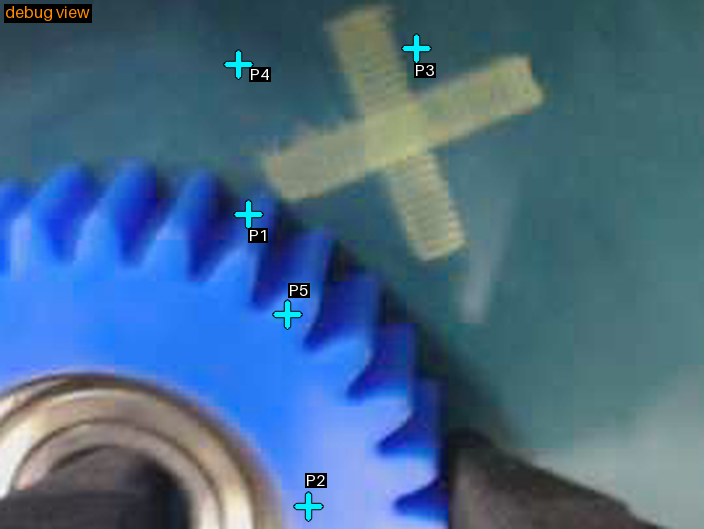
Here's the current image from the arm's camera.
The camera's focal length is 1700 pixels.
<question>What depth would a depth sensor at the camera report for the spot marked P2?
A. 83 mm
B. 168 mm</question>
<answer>B.</answer>
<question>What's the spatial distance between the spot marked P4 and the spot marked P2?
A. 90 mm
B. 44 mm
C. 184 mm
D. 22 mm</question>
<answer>B.</answer>
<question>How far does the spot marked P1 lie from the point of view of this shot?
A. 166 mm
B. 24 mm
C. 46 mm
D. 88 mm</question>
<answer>A.</answer>
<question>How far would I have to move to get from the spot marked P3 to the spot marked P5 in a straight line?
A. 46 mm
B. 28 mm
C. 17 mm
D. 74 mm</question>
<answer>B.</answer>
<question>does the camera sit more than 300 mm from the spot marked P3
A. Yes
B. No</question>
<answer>B.</answer>
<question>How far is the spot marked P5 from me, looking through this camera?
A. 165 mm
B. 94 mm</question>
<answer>A.</answer>
